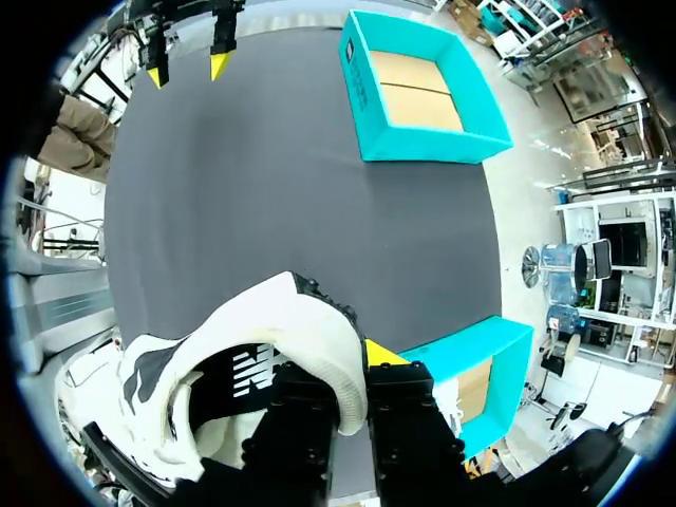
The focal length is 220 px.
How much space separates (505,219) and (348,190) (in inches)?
66.19

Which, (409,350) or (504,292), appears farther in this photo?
(504,292)

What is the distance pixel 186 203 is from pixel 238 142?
156mm

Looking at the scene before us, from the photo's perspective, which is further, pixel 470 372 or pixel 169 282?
pixel 470 372

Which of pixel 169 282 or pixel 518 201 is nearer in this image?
pixel 169 282

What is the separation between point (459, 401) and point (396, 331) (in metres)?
0.334

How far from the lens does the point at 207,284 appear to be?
0.345m

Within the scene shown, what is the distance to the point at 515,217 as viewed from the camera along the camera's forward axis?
1536 mm

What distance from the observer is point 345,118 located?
38.9cm

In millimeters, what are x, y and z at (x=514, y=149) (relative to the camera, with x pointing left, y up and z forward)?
(-1563, 1080, 1547)

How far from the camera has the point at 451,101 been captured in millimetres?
440

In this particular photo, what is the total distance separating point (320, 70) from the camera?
14.61 inches

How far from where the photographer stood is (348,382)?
2.90 inches

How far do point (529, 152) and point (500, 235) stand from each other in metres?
1.195

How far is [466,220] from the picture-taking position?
457 millimetres

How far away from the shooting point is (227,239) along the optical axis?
13.84 inches

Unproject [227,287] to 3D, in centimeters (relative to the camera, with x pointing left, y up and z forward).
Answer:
(23.1, -5.0, 35.4)
